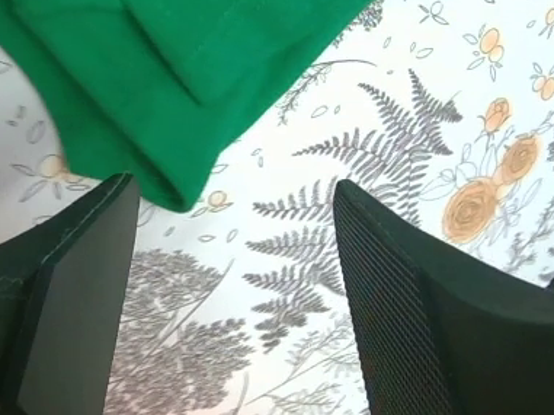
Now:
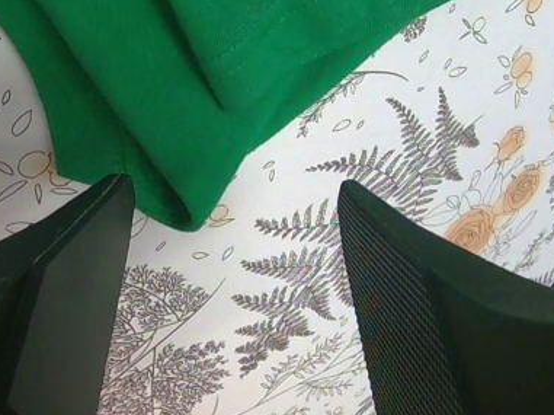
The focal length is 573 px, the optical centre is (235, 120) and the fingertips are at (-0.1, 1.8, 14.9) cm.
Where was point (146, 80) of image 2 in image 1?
[128, 86]
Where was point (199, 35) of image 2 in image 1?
[166, 43]
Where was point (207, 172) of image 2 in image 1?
[192, 160]
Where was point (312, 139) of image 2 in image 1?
[293, 126]
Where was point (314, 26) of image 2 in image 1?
[267, 25]
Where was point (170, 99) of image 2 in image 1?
[152, 100]
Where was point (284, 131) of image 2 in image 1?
[263, 121]
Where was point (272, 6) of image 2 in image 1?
[226, 12]
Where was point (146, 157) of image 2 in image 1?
[139, 152]
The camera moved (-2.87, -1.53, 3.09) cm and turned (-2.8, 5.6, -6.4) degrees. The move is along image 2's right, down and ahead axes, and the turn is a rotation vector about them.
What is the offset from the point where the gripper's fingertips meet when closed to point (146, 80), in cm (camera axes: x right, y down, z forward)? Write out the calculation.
In image 1: (128, 86)
Lens distortion: small
With the camera's turn undone = (128, 86) rotated by (2.8, -5.6, 6.4) degrees = (74, 41)
Parallax in x = 74 - 146 = -72 px
Pixels from centre = 74 - 235 = -161 px
Depth = (focal length * move right - pixels from centre * move ahead) / parallax = (573 * (-2.87) - (-161) * 3.09) / (-72) = (-1644.51 - (-497.49)) / (-72) = -1147.02 / (-72) = 15.9 cm
Right of the camera = (x - centre x) * depth / focal length = (146 - 235) * 15.9 / 573 = -2.5 cm
Down from the camera = (y - centre y) * depth / focal length = (80 - 120) * 15.9 / 573 = -1.1 cm
Offset = (right, down, depth) - fingertips = (-2.5, -1.1, 15.9) - (-0.1, 1.8, 14.9) = (-2.4, -2.9, 1.0) cm
Would closing now pinch that exact spot? no
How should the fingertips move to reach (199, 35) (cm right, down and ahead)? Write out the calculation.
In image 1: (166, 43)
Lens distortion: small
With the camera's turn undone = (166, 43) rotated by (2.8, -5.6, 6.4) degrees = (119, 2)
Parallax in x = 119 - 199 = -80 px
Pixels from centre = 119 - 235 = -116 px
Depth = (focal length * move right - pixels from centre * move ahead) / parallax = (573 * (-2.87) - (-116) * 3.09) / (-80) = (-1644.51 - (-358.44)) / (-80) = -1286.07 / (-80) = 16.1 cm
Right of the camera = (x - centre x) * depth / focal length = (199 - 235) * 16.1 / 573 = -1.0 cm
Down from the camera = (y - centre y) * depth / focal length = (35 - 120) * 16.1 / 573 = -2.4 cm
Offset = (right, down, depth) - fingertips = (-1.0, -2.4, 16.1) - (-0.1, 1.8, 14.9) = (-0.9, -4.2, 1.2) cm
Would closing now pinch that exact spot? no
